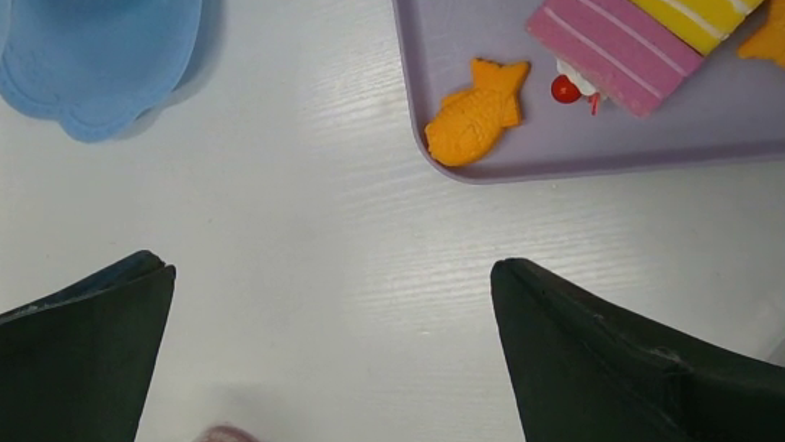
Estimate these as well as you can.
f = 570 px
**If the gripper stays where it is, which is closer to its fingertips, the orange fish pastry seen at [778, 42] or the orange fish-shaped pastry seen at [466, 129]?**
The orange fish-shaped pastry.

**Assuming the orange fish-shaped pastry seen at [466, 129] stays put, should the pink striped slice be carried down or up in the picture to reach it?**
Down.

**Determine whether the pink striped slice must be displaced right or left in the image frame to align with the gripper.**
Left.

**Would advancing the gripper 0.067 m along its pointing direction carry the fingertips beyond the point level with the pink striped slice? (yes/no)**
No.

